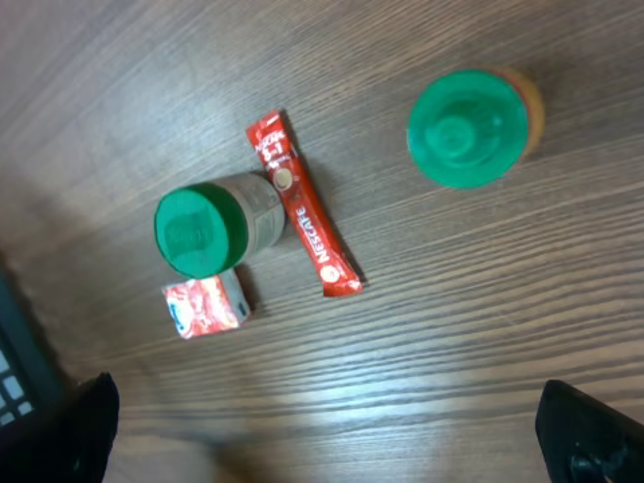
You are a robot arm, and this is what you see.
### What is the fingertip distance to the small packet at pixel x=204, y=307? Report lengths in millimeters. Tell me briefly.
roughly 314 mm

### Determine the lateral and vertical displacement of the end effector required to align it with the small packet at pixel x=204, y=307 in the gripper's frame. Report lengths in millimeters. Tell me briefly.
Go 111 mm left and 145 mm down.

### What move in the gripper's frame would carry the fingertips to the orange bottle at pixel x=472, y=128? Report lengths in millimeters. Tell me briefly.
You'd move 47 mm right, 46 mm up and 71 mm forward.

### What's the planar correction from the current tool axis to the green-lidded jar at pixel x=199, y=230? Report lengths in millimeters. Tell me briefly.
Move 88 mm left and 45 mm down.

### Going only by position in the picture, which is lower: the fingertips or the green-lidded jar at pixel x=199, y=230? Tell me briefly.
In the picture, the fingertips appear lower than the green-lidded jar at pixel x=199, y=230.

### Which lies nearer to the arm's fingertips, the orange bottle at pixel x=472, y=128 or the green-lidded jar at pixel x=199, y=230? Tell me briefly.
The orange bottle is closer.

